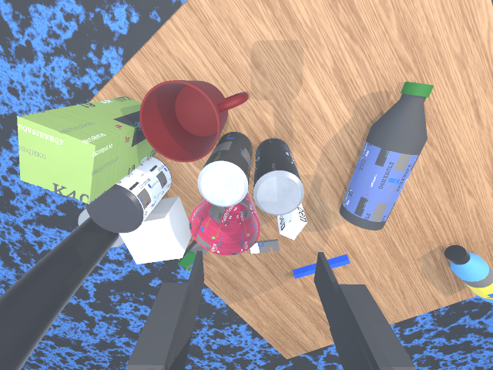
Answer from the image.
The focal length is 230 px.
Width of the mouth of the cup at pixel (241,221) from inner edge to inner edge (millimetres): 92
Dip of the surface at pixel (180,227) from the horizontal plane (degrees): 90
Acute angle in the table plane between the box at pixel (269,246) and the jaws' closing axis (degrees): 12
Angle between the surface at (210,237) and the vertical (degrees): 10
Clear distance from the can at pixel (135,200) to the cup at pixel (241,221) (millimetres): 54
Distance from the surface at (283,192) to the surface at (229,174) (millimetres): 58
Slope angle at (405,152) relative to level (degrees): 1
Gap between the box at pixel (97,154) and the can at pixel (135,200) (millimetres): 12
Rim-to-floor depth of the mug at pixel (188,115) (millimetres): 96
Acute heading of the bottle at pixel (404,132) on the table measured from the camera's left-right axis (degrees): 82
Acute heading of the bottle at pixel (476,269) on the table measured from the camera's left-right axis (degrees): 41
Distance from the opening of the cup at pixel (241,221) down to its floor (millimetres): 83
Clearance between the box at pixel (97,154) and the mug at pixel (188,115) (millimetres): 8
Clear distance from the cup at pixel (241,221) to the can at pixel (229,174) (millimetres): 12
